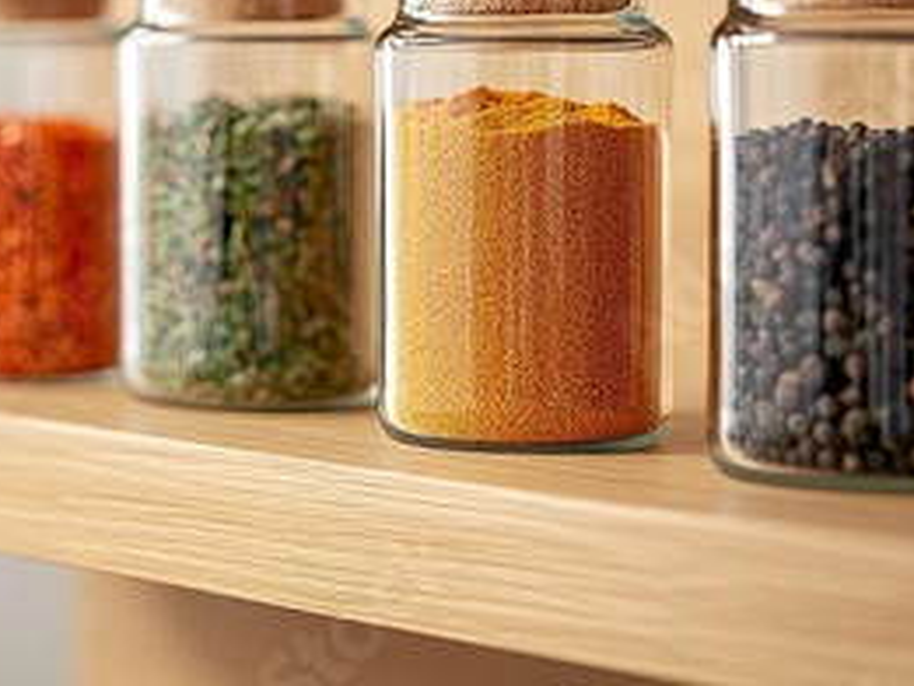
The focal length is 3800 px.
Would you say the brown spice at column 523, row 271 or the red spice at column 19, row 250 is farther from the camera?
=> the red spice
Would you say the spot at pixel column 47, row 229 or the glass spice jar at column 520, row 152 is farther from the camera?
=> the spot at pixel column 47, row 229
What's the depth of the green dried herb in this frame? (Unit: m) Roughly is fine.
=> 0.71 metres
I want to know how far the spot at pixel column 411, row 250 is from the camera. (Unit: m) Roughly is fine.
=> 0.66 metres
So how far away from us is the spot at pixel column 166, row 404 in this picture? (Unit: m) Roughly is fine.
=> 0.72 metres
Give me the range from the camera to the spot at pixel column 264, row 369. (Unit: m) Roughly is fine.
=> 0.71 metres
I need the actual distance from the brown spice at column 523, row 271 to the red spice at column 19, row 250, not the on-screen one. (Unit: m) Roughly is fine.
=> 0.14 metres
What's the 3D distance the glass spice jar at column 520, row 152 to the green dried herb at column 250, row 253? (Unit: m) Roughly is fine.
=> 0.07 metres
